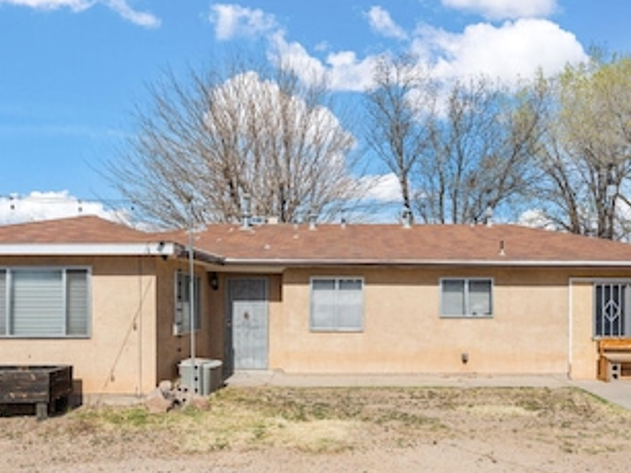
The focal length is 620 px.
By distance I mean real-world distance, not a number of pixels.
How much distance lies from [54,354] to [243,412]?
322 centimetres

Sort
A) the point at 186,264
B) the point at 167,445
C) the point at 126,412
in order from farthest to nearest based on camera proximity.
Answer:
the point at 186,264 > the point at 126,412 > the point at 167,445

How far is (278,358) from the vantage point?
44.5 ft

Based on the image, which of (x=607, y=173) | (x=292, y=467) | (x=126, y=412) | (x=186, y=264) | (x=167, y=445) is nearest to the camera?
(x=292, y=467)

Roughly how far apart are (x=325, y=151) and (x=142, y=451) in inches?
781

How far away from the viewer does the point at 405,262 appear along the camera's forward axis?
13041 millimetres

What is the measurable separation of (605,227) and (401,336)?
1569 centimetres

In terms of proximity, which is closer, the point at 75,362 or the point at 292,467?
the point at 292,467

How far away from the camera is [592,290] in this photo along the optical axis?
13.2m

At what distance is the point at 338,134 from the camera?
86.2 ft

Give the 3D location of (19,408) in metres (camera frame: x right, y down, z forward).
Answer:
(-4.38, 2.58, 9.26)

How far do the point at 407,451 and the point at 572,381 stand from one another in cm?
710

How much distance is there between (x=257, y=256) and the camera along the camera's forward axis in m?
13.5

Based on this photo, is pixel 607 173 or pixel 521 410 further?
pixel 607 173

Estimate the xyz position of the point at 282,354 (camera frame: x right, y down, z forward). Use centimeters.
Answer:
(-70, 263, 1351)

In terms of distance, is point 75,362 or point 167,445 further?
point 75,362

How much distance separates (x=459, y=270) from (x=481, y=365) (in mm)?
2120

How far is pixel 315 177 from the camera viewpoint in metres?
25.9

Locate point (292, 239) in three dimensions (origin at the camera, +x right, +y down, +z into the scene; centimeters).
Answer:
(-52, 12, 1503)

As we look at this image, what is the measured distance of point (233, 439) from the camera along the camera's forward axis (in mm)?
7763

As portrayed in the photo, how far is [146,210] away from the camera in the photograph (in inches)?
1024

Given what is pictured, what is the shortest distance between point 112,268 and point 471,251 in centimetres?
773

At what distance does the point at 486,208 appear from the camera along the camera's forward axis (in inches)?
1079
